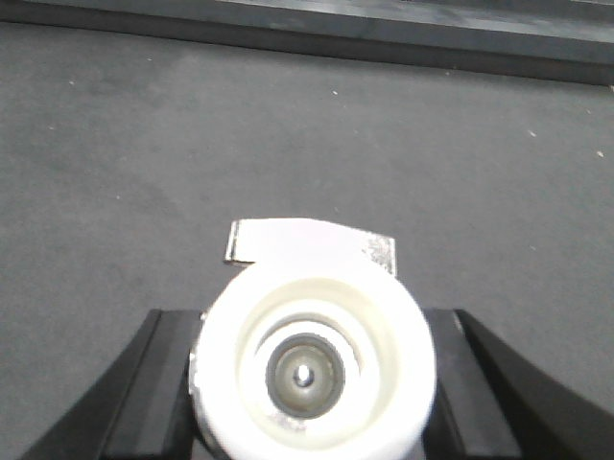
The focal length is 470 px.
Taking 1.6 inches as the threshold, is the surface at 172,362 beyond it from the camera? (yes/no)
yes
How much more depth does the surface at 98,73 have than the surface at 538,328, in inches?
11.2 inches
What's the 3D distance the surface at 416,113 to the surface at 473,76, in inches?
6.9 inches
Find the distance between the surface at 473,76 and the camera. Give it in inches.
34.5 inches
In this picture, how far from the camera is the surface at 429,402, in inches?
3.3 inches
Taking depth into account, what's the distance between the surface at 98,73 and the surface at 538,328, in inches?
29.3 inches
